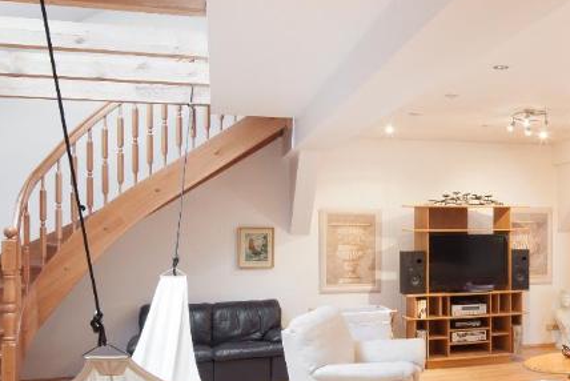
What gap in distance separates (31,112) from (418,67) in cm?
504

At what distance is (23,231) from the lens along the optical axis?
5729 mm

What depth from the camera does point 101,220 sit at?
19.0ft

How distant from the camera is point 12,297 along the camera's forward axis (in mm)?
5421

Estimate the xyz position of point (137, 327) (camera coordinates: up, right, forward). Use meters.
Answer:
(-1.35, -1.37, 6.60)

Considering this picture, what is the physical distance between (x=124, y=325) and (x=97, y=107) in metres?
2.12

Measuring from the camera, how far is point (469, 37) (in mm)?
2228

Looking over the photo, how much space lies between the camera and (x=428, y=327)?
21.4ft

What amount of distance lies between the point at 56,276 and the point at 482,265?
3976 millimetres

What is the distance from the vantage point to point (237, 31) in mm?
3034

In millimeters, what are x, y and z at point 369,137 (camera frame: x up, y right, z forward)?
(575, 957, 7009)

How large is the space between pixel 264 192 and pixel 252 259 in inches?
28.0

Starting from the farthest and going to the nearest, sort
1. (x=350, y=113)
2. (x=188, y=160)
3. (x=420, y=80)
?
(x=188, y=160) → (x=350, y=113) → (x=420, y=80)

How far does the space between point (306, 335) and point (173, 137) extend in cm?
284

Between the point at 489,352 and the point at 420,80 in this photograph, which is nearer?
the point at 420,80

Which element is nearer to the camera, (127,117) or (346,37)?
(346,37)

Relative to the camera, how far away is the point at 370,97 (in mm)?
3289

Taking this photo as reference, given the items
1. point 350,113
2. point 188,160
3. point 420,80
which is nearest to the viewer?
point 420,80

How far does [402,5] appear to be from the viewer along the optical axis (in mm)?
2346

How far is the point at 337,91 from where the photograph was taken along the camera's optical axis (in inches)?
142

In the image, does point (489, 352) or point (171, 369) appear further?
point (489, 352)

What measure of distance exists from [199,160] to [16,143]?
1995 millimetres

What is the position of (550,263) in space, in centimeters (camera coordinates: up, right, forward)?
(-87, 320, 717)
